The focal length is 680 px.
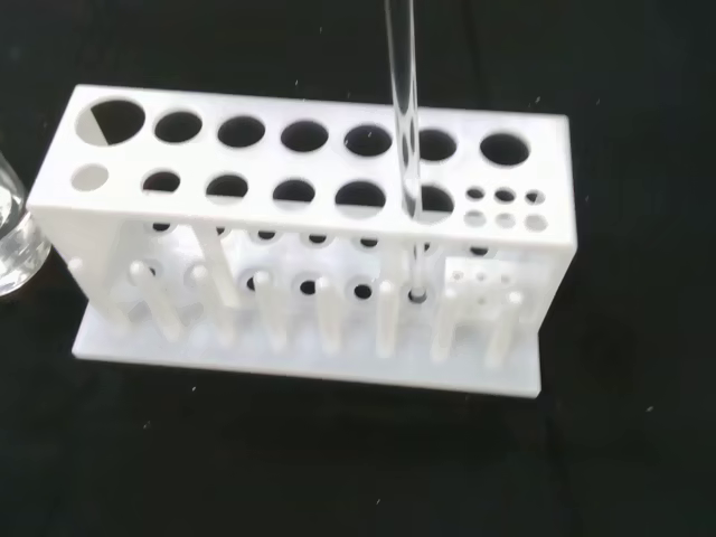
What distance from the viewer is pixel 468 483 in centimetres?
30.9

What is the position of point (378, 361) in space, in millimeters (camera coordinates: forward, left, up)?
(333, -8, -45)

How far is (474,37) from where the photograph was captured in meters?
0.461

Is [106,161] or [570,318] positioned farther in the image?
[570,318]

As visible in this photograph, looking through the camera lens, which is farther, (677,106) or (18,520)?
(677,106)

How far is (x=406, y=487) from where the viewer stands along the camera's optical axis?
30.9 cm

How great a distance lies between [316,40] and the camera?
0.461 metres

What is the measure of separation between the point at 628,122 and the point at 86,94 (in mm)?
307

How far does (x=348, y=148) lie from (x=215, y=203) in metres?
0.064

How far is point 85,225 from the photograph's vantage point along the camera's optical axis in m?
0.297

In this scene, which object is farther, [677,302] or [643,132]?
[643,132]

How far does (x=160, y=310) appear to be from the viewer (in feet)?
1.040

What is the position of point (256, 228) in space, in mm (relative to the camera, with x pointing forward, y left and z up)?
(282, 43, 17)

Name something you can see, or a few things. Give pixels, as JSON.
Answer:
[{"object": "glass rod", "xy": [405, 135]}]

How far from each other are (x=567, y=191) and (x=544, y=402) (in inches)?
4.21

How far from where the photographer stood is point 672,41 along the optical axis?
0.457m

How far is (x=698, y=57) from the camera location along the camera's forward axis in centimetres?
45.0

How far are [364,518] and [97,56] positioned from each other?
1.120ft
